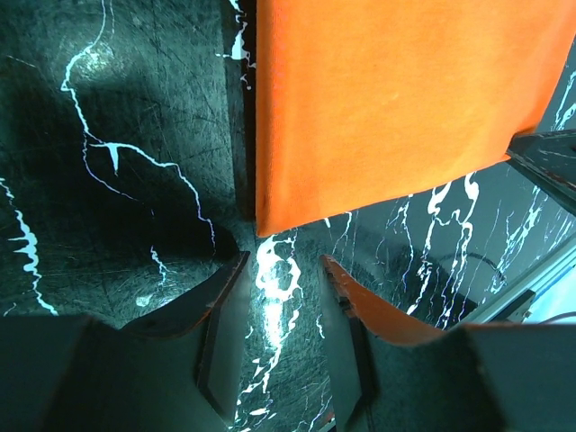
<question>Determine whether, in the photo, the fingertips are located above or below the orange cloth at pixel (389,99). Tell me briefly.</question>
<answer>The fingertips appear below the orange cloth at pixel (389,99) in the photo.</answer>
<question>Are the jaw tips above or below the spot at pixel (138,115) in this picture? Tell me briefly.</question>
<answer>The jaw tips appear below the spot at pixel (138,115) in the picture.</answer>
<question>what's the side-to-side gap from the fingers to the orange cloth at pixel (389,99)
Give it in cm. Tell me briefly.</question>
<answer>4.4 centimeters to the right.</answer>
